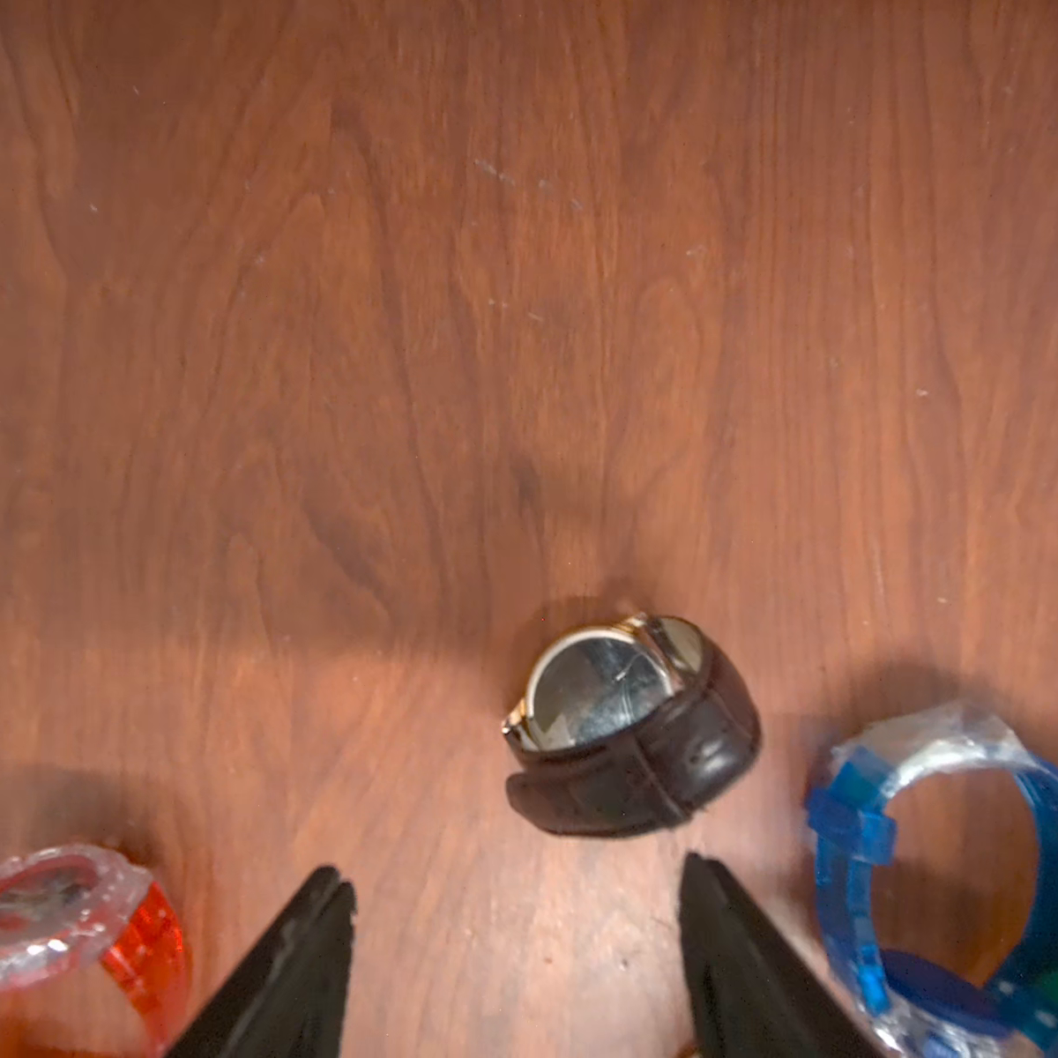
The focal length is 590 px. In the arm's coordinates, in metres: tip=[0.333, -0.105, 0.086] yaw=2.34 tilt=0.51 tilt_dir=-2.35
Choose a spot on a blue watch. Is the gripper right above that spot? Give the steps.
Blue watch: pixel (931, 1016)
Going straight down, the gripper lands at: (526, 776)
Offset right in the image ~ 0.096 m
Offset up in the image ~ -0.054 m
Image right, in the arm's axes = (cos(yaw), sin(yaw)) = (cos(2.34), sin(2.34)) = (-0.696, 0.718)
Image up, in the arm's axes = (-sin(yaw), cos(yaw)) = (-0.718, -0.696)
Move = offset right * image right + offset up * image up = 0.096 * (-0.696, 0.718) + (-0.054) * (-0.718, -0.696) = (-0.028, 0.107) m
New position = tip + move = (0.333, -0.105) + (-0.028, 0.107) = (0.305, 0.002) m
Distance to move = sqrt((-0.028)**2 + 0.107**2) = 0.111 m
Lined up (within 0.02 m)? 0.111 >= 0.02, so no
